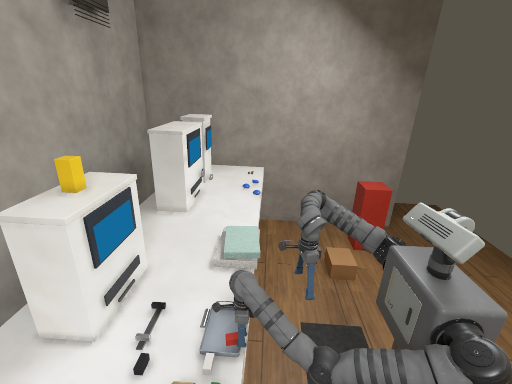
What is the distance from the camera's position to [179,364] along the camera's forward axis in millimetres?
947

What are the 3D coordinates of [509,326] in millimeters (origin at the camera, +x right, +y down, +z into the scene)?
(2157, 1145, 2274)

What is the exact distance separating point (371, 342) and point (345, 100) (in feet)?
8.638

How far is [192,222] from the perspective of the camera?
193.7 cm

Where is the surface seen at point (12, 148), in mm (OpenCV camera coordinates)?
(-1562, -279, 1714)

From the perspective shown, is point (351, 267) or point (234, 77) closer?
point (351, 267)

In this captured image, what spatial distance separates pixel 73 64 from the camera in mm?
2198

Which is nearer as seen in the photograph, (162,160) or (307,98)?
(162,160)

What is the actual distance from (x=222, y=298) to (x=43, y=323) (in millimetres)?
685

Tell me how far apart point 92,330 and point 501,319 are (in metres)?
1.290

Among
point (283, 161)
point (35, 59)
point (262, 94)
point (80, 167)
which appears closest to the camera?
point (80, 167)

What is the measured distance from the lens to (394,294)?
0.910 meters

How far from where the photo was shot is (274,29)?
309.3 cm

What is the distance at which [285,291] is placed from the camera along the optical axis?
257.3 centimetres

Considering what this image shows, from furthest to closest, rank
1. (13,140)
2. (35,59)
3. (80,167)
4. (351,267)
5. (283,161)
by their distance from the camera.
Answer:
1. (283,161)
2. (351,267)
3. (35,59)
4. (13,140)
5. (80,167)

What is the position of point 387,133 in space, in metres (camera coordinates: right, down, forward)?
(1.692, -0.753, 3.438)

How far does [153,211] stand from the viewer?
6.832 ft

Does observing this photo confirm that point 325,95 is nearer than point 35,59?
No

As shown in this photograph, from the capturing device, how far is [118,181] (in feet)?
3.794

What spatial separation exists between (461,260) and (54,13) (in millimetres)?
2829

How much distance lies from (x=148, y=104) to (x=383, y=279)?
11.272 feet

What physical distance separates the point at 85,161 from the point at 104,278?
175.3 cm

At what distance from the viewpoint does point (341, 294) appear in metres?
2.562
